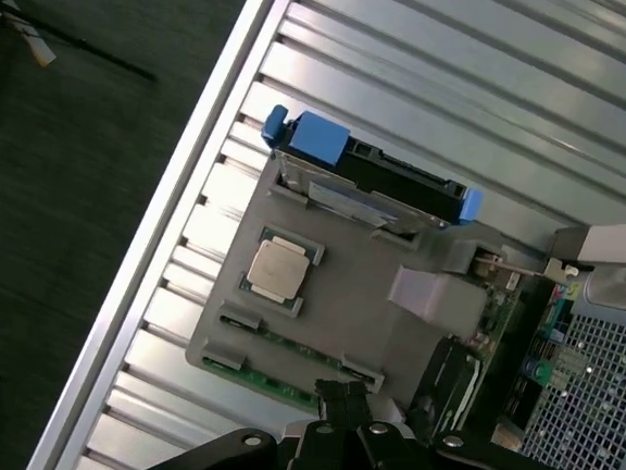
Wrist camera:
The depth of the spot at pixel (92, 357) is 0.370 m.
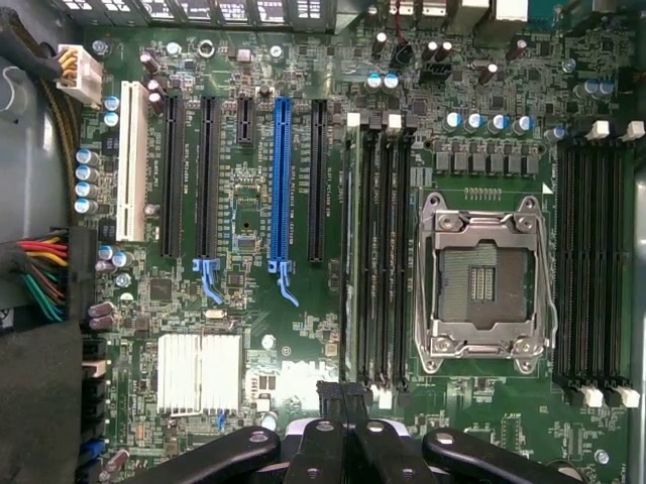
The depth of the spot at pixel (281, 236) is 0.223 m.
